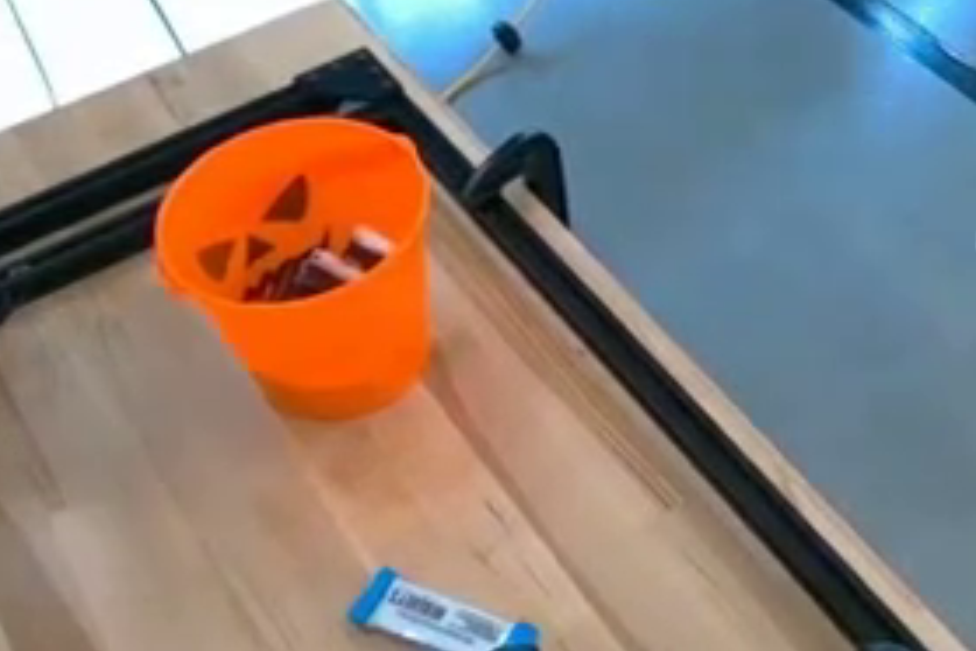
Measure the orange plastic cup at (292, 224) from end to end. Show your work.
True size ~ 16.8 cm
Endpoints: (292, 120), (292, 411)
Apparent size = 411 - 120 = 291 px
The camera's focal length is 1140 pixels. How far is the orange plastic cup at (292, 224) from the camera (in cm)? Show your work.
Distance = focal length * true size / apparent size = 1140 * 16.8 / 291 = 65.8 cm
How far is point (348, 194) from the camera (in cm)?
67.6
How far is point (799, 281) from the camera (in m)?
1.903
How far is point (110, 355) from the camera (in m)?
0.711
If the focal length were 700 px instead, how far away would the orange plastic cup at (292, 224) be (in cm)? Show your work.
Distance = focal length * true size / apparent size = 700 * 16.8 / 291 = 40.4 cm
